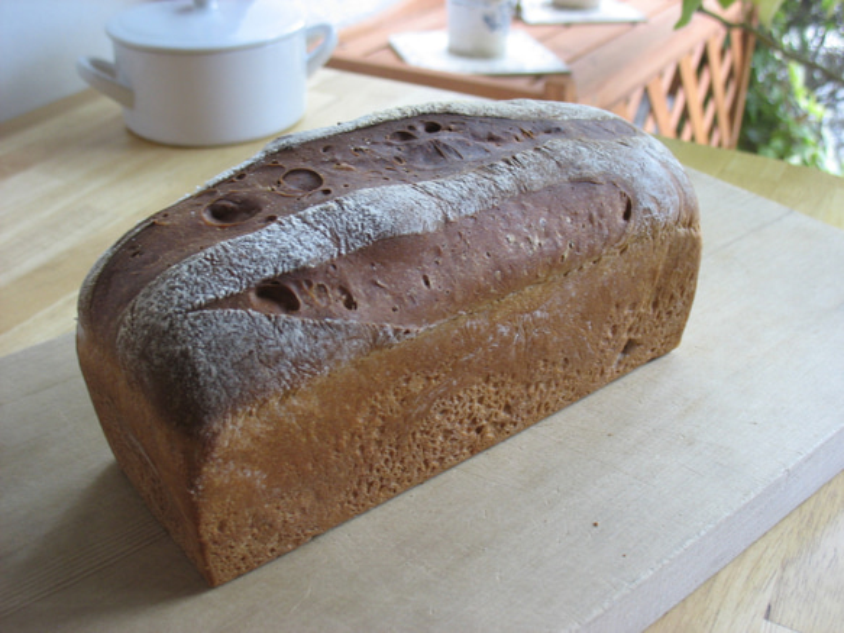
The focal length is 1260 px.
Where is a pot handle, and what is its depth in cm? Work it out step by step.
Position in the image: (104, 80)
Edge pixels: (78, 58), (133, 103)
Size in pixels = √((133 - 78)² + (103 - 58)²) = 71 px
Real size ≈ 5.0 cm
Depth = focal length · real size / size in pixels = 1260 · 5.0 / 71 = 88.7 cm
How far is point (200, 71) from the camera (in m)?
0.855
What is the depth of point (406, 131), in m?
0.658
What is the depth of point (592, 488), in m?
0.619
